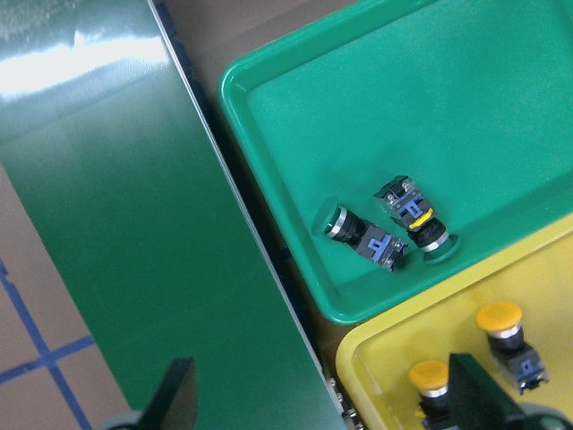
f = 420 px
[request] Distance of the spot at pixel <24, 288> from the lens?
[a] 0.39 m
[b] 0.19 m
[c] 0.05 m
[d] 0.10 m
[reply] [a] 0.39 m
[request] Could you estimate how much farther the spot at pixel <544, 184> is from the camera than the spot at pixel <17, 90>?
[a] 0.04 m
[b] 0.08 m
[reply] [b] 0.08 m
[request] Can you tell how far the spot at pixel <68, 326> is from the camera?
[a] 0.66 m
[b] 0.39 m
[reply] [b] 0.39 m
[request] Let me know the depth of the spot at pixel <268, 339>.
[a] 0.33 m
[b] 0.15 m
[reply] [a] 0.33 m
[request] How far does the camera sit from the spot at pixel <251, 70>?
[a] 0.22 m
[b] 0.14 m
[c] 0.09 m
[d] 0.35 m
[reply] [d] 0.35 m
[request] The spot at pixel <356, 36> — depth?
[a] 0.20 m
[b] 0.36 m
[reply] [b] 0.36 m
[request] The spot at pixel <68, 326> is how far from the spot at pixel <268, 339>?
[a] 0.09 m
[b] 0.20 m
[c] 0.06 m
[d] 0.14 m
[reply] [b] 0.20 m
